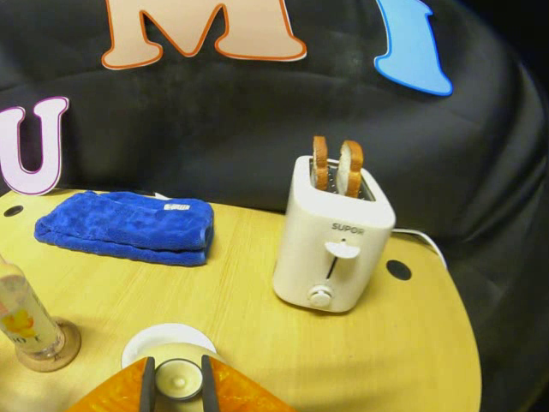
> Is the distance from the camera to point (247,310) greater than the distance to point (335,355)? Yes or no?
yes
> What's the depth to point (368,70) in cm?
42.1
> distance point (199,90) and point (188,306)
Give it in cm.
43.1
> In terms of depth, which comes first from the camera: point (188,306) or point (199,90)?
point (188,306)
